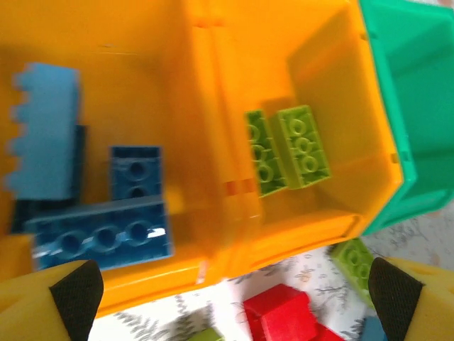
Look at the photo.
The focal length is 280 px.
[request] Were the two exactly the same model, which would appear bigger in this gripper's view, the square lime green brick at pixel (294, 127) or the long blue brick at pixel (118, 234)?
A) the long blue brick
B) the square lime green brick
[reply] A)
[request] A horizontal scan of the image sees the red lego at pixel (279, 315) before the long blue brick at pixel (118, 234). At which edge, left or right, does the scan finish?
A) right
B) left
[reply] B)
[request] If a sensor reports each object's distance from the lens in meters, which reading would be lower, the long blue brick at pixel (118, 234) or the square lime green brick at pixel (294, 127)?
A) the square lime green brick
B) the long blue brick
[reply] B)
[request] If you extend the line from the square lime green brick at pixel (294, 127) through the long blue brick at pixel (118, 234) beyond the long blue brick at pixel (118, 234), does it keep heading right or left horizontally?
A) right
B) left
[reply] B)
